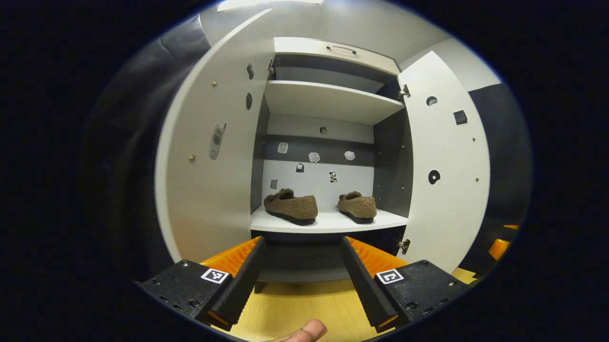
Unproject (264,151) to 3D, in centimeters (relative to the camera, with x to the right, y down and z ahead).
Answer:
(-15.8, -9.7, 58.0)

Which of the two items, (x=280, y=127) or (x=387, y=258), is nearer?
(x=387, y=258)

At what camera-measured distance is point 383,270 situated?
72mm

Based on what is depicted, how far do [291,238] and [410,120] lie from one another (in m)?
0.661

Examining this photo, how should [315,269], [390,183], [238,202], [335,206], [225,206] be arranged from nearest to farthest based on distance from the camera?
[225,206], [238,202], [315,269], [390,183], [335,206]

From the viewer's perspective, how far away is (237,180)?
253mm

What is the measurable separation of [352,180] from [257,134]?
434 mm

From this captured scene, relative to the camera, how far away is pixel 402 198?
0.416m

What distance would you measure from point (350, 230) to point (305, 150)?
0.394 m

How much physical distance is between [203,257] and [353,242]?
0.167 meters

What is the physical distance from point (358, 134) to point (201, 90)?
63.4 cm

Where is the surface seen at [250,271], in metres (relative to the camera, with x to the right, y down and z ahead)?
(-0.040, 0.084, 0.086)

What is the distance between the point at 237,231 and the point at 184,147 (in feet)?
0.680

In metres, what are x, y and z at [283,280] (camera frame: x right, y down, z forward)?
(-0.057, 0.333, 0.317)

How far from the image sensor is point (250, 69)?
0.696 ft

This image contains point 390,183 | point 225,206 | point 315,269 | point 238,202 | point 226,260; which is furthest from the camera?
point 390,183

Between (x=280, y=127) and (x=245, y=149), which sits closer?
(x=245, y=149)

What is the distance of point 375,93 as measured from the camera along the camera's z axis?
573 millimetres

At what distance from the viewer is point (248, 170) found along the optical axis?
1.043ft

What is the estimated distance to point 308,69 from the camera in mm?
464

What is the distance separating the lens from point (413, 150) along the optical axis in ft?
1.219

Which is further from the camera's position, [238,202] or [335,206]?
[335,206]

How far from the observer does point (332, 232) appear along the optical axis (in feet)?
1.125
